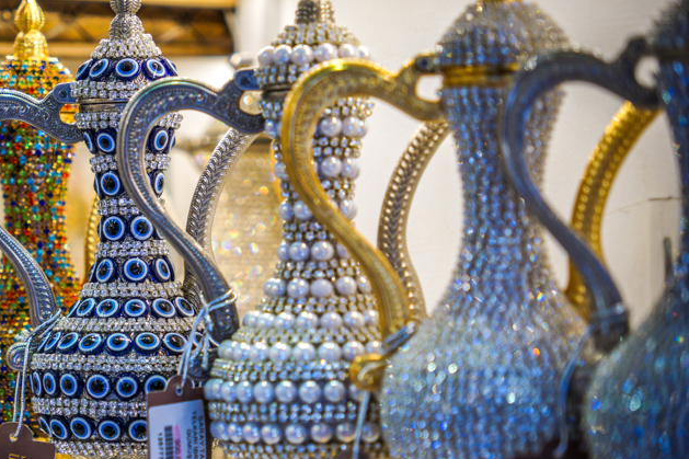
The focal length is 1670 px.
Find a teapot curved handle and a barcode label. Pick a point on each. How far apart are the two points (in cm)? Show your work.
Teapot curved handle: at (322, 205), depth: about 74.3 cm
Barcode label: at (178, 455), depth: about 80.2 cm
Difference in the image plane: about 13.3 cm
Depth difference = 80.2 - 74.3 = 5.9 cm
Distance = sqrt(difference in the image plane^2 + depth difference^2) = sqrt(13.3^2 + 5.9^2) = 14.5 cm
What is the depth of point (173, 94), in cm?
79.8
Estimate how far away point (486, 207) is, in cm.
71.1
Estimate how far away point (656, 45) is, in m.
0.65
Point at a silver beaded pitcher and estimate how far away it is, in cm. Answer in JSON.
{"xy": [118, 285], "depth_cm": 84.7}
